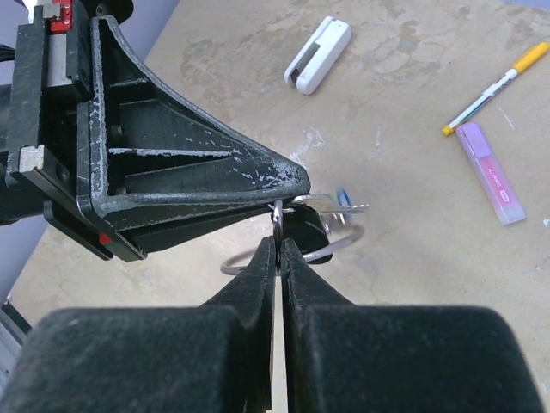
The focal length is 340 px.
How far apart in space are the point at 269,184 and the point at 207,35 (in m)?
0.501

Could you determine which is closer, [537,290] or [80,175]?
[80,175]

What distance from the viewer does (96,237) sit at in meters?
0.141

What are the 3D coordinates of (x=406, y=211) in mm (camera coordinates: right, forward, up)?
(143, 384, 0)

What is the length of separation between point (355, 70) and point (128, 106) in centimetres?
36.8

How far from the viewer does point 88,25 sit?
145 millimetres

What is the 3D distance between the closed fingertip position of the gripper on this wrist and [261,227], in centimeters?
28.8

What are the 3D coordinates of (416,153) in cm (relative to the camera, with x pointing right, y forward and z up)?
(15.9, 39.4, 6.7)

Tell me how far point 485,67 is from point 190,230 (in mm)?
411

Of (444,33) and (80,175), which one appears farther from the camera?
(444,33)

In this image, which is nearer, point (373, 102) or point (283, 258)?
point (283, 258)

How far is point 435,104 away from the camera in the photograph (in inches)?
15.75

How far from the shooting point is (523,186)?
1.151 ft

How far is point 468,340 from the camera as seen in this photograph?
32mm

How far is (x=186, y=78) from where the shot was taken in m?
0.537

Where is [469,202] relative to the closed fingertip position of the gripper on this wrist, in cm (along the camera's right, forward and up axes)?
(20.7, 21.5, 2.5)

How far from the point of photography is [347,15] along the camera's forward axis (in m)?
0.467

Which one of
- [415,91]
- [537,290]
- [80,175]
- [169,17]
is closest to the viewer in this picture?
[80,175]

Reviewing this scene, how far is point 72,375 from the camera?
0.030 metres

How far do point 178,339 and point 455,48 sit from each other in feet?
1.590

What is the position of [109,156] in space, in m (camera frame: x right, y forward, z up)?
(-0.062, 0.122, 0.020)

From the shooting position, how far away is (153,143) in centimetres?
14.0

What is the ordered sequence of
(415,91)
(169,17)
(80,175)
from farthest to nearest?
(169,17) > (415,91) > (80,175)

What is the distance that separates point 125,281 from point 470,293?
0.446 meters

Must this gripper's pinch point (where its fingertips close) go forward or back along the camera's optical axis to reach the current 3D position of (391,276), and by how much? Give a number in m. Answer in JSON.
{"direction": "forward", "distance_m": 0.224}

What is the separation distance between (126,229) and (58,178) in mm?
34

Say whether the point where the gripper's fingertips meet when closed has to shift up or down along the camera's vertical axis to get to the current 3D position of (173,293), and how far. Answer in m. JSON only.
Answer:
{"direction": "down", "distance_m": 0.097}
